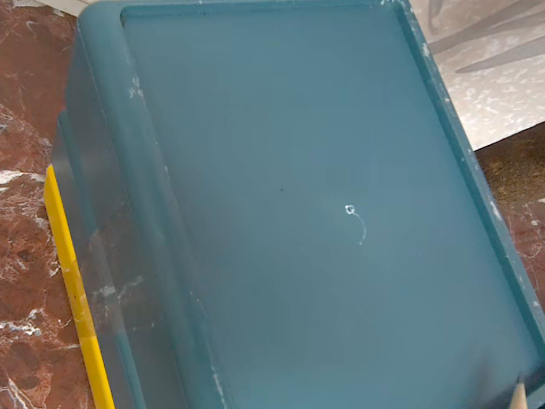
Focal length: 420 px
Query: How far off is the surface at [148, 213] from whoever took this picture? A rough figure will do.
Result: 142 millimeters.
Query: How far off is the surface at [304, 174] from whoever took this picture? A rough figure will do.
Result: 189 millimeters.
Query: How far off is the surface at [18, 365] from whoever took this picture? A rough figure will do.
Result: 281 millimeters.
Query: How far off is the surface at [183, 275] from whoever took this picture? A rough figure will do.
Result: 140 millimeters.
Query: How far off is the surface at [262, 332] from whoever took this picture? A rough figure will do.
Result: 155 millimeters.
